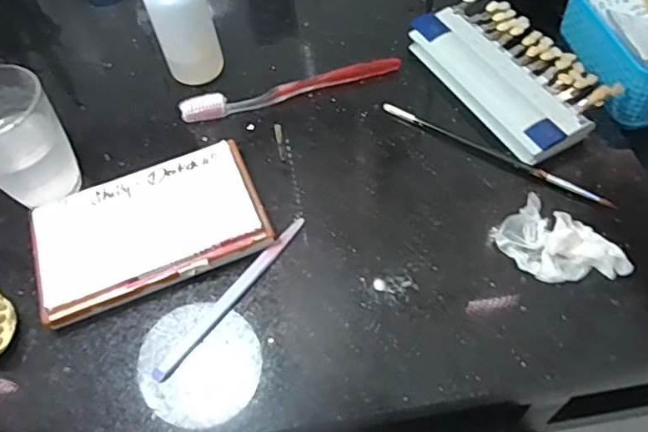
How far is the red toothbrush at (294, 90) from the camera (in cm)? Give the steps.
Edges: (180, 114), (399, 68)
Real size parallel to the image plane: about 19.3 cm
Size in pixels = sqrt((399 - 180)^2 + (114 - 68)^2) = 224 px
Focal length: about 560 px
Depth = focal length * real size / size in pixels = 560 * 19.3 / 224 = 48.2 cm
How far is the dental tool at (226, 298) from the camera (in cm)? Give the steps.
Edges: (303, 220), (155, 381)
Real size parallel to the image plane: about 14.5 cm
Size in pixels = sqrt((303 - 155)^2 + (381 - 220)^2) = 219 px
Depth = focal length * real size / size in pixels = 560 * 14.5 / 219 = 37.1 cm
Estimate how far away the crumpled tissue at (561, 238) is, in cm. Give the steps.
Edges: (508, 215), (614, 280)
Real size parallel to the image plane: about 8.3 cm
Size in pixels = sqrt((614 - 508)^2 + (280 - 215)^2) = 124 px
Depth = focal length * real size / size in pixels = 560 * 8.3 / 124 = 37.5 cm
